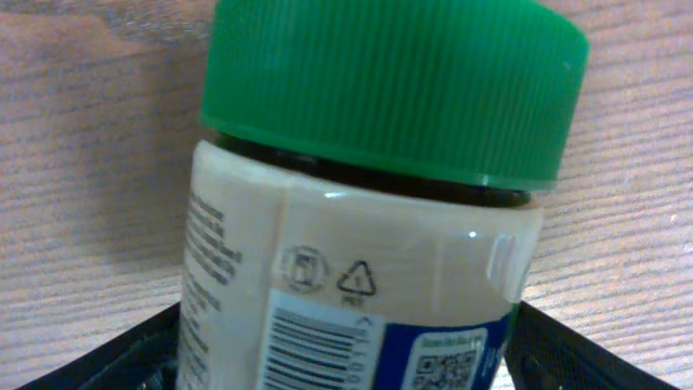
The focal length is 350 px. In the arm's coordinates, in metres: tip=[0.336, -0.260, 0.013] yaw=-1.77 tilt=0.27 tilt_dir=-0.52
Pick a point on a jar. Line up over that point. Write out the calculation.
Jar: at (357, 272)
Where the gripper would land: (341, 285)
Offset right in the image ≈ -0.002 m
Offset up in the image ≈ 0.029 m
Image right, in the arm's axes = (cos(yaw), sin(yaw)) = (cos(-1.77), sin(-1.77)) = (-0.198, -0.980)
Image up, in the arm's axes = (-sin(yaw), cos(yaw)) = (0.980, -0.198)
Move = offset right × image right + offset up × image up = -0.002 × (-0.198, -0.980) + 0.029 × (0.980, -0.198) = (0.029, -0.004) m
Target = tip + move = (0.336, -0.260) + (0.029, -0.004) = (0.365, -0.264) m
Length of the move = √(0.029² + (-0.004)²) = 0.029 m
Lined up already (within 0.02 m)? 0.029 ≥ 0.02, so no
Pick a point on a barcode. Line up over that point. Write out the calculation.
Barcode: at (315, 347)
Where the gripper would land: (341, 285)
Offset right in the image ≈ -0.008 m
Offset up in the image ≈ 0.017 m (as if seen from straight overhead; perspective puts the point's pixel below the landing spot)
Image right, in the arm's axes = (cos(yaw), sin(yaw)) = (cos(-1.77), sin(-1.77)) = (-0.198, -0.980)
Image up, in the arm's axes = (-sin(yaw), cos(yaw)) = (0.980, -0.198)
Move = offset right × image right + offset up × image up = -0.008 × (-0.198, -0.980) + 0.017 × (0.980, -0.198) = (0.018, 0.004) m
Target = tip + move = (0.336, -0.260) + (0.018, 0.004) = (0.354, -0.256) m
Length of the move = √(0.018² + 0.004²) = 0.018 m
Lined up already (within 0.02 m)? 0.018 < 0.02, so yes
